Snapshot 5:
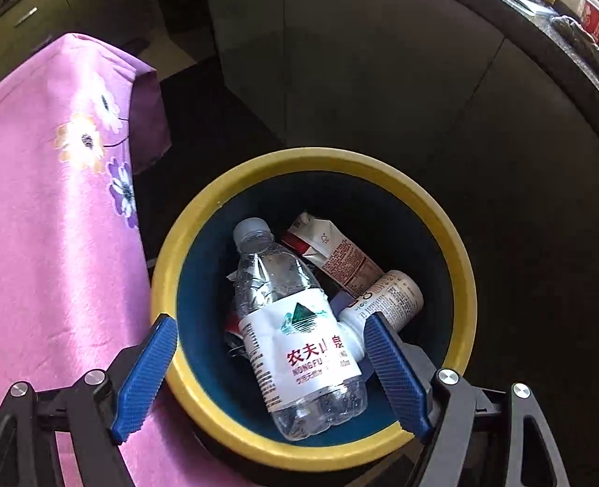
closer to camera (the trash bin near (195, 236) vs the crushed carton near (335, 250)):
The trash bin
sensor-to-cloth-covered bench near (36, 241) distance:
5.6 inches
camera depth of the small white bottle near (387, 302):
8.7 inches
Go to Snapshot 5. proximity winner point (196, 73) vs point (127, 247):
Point (127, 247)
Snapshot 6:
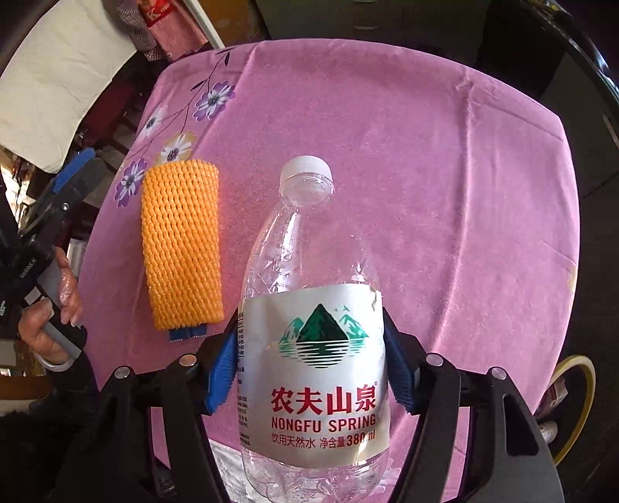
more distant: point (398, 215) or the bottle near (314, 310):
Point (398, 215)
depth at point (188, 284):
6.6 inches
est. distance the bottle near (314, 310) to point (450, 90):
10.1 inches
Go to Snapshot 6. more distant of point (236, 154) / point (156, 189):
Point (236, 154)
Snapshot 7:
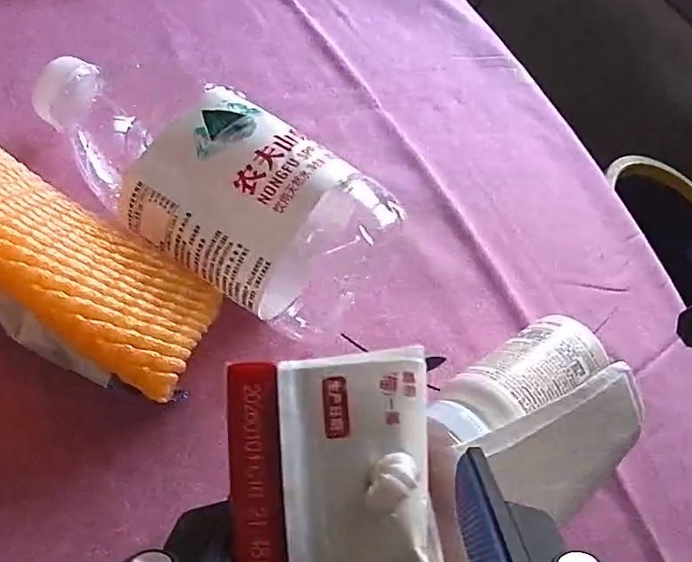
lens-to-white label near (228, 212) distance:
6.7 inches
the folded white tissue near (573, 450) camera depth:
6.2 inches
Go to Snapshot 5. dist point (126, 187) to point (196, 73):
43.3 inches
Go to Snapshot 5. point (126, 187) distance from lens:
9.6 inches
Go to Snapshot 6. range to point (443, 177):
6.6 inches
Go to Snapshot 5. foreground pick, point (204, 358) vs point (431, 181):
Point (204, 358)
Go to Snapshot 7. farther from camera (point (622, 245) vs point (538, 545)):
Point (622, 245)
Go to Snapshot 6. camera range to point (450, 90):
6.7 inches
